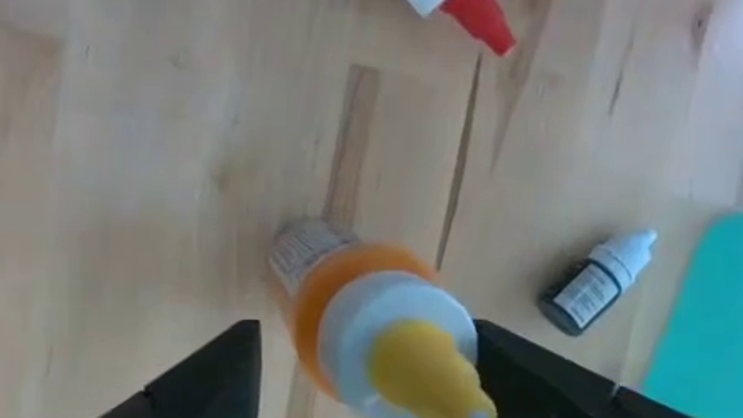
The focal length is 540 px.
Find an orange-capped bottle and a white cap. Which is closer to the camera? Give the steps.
Orange-capped bottle: pixel (382, 327), depth ≈ 9.4 cm
White cap: pixel (622, 253), depth ≈ 19.3 cm
Depths: 9.4 < 19.3
Answer: orange-capped bottle
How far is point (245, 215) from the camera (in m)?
0.182
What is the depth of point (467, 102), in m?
0.190
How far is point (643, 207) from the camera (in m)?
0.208
